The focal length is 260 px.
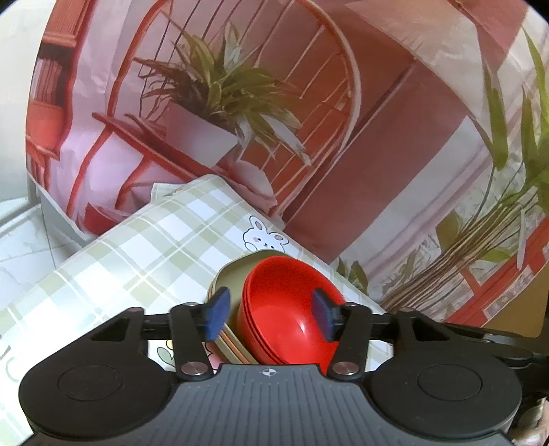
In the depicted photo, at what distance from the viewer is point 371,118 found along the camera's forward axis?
323mm

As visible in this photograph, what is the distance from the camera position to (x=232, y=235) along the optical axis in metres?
0.35

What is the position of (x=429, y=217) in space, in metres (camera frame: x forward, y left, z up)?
(0.375, -0.272, 0.023)

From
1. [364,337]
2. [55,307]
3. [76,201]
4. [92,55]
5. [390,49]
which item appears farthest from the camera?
[76,201]

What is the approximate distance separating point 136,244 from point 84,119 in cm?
41.7

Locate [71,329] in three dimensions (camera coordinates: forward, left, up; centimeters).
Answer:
(14.7, 15.7, -7.8)

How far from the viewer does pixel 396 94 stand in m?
0.29

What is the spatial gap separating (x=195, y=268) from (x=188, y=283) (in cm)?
2.5

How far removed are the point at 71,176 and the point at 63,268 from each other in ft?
1.36

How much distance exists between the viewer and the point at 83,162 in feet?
1.47

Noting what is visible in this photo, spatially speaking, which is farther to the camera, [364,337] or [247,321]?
[247,321]

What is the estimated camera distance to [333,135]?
35.6cm

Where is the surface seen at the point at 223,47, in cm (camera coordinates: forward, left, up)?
(31.1, 7.0, 27.8)

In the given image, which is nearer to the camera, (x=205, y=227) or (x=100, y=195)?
(x=205, y=227)

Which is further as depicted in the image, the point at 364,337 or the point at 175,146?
the point at 175,146

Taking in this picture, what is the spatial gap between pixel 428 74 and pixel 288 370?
0.39 meters

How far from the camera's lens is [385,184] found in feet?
1.23

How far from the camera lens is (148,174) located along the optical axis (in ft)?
1.55

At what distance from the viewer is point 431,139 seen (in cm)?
30.7

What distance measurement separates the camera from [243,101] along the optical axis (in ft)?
1.19

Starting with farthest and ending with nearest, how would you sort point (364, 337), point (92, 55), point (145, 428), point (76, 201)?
1. point (76, 201)
2. point (92, 55)
3. point (364, 337)
4. point (145, 428)

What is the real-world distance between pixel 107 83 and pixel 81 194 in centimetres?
24.9

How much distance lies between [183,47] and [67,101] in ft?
1.05
